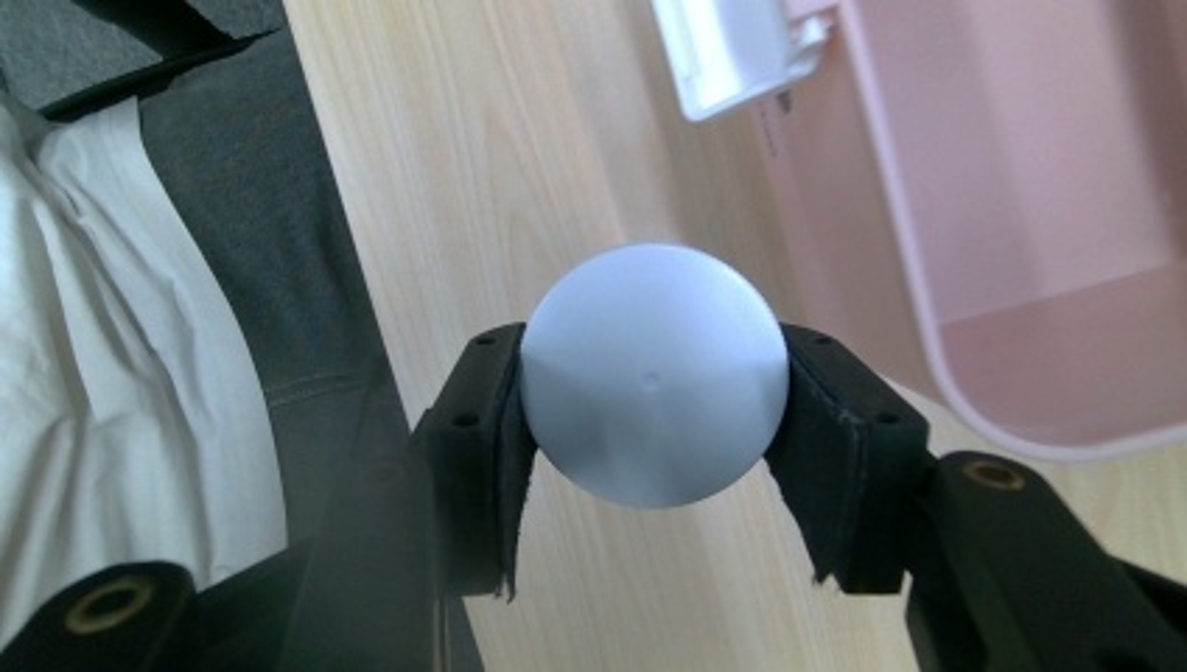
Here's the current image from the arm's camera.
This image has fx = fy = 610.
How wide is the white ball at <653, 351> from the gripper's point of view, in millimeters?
Around 40 mm.

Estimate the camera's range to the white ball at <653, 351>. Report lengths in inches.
Around 4 in.

